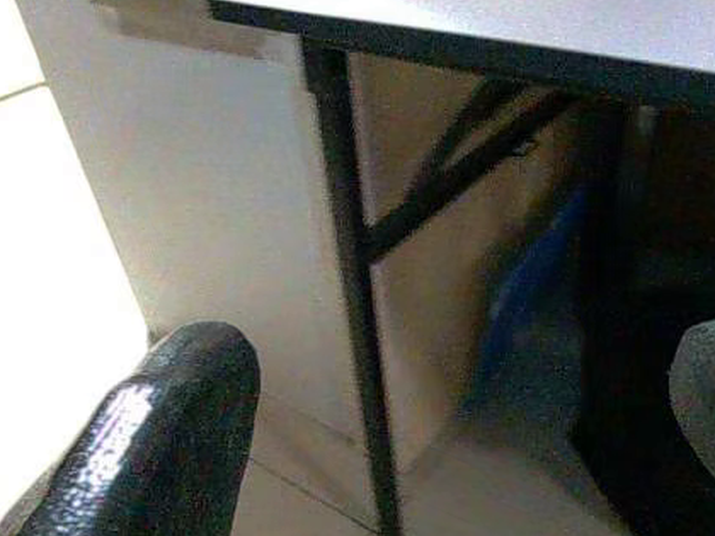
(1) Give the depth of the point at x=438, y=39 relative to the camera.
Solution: around 410 millimetres
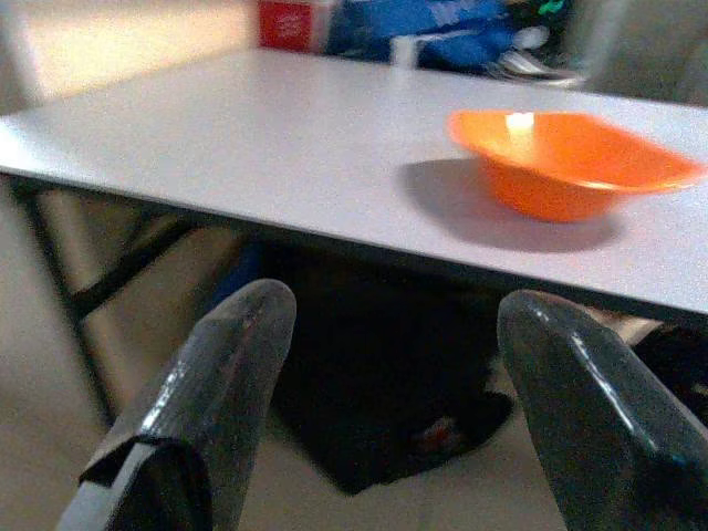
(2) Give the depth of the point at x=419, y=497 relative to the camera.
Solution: around 910 millimetres
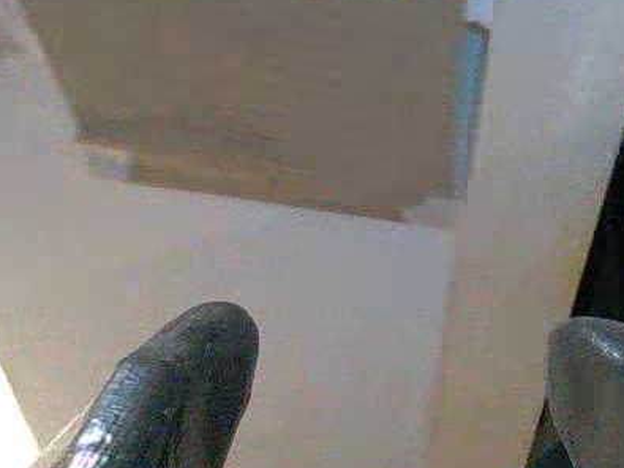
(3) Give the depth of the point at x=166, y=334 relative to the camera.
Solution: around 89 millimetres
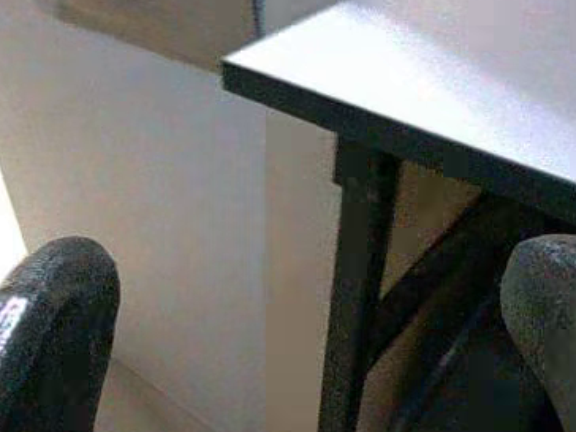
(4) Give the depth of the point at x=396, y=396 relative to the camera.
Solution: around 901 millimetres
